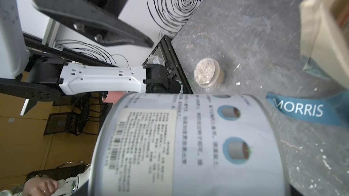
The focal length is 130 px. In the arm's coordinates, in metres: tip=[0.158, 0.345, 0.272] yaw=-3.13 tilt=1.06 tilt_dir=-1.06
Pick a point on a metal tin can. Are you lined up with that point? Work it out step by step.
Metal tin can: at (185, 146)
Going straight down, the gripper lands at: (186, 156)
Gap right in the image ≈ 0.027 m
Gap up in the image ≈ 0.006 m
Image right, in the arm's axes = (cos(yaw), sin(yaw)) = (cos(-3.13), sin(-3.13)) = (-1.000, -0.012)
Image up, in the arm's axes = (-sin(yaw), cos(yaw)) = (0.012, -1.000)
Move = gap right * image right + gap up * image up = 0.027 * (-1.000, -0.012) + 0.006 * (0.012, -1.000) = (-0.027, -0.006) m
New position = tip + move = (0.158, 0.345) + (-0.027, -0.006) = (0.131, 0.339) m
Distance to move = sqrt((-0.027)^2 + (-0.006)^2) = 0.028 m
Lined up (within 0.02 m)? 0.028 >= 0.02, so no
